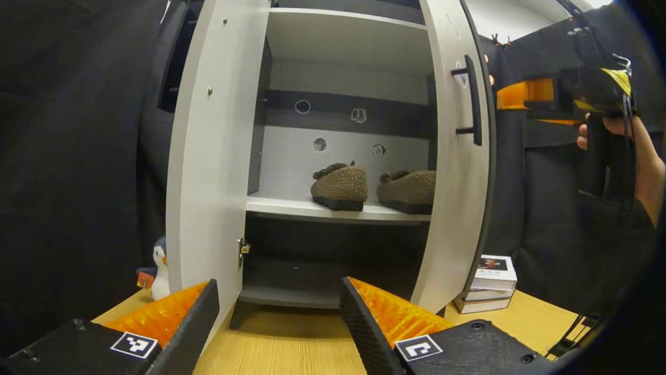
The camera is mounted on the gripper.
In this image, the depth of the point at (379, 110) is roughly 70.9 cm.
The range from the camera to the point at (239, 33) is 26.2 cm.
Of the point at (421, 78) and the point at (310, 25), the camera is farther from the point at (421, 78).
Of the point at (72, 167) and the point at (176, 217), the shallower in depth is the point at (176, 217).
From the lens, the point at (397, 83) is about 70.1 cm away.
From the point at (239, 33) to the point at (310, 25) it is 29.5 cm.
